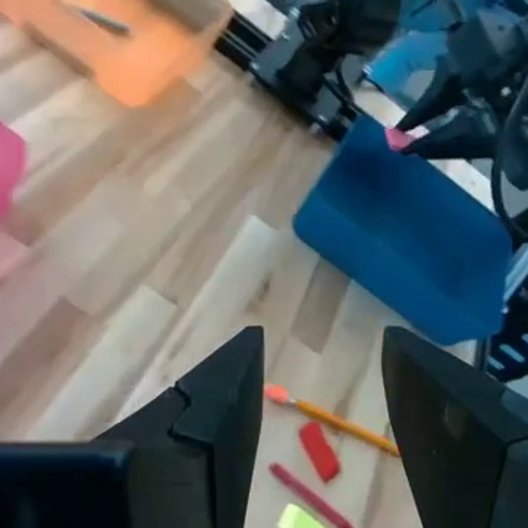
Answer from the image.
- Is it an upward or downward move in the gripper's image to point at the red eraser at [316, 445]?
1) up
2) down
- 2
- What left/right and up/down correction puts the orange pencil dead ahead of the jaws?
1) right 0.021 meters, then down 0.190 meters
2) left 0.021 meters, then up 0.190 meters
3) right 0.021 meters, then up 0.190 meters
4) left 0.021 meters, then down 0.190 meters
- 4
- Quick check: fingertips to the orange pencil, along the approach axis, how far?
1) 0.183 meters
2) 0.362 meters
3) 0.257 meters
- 3
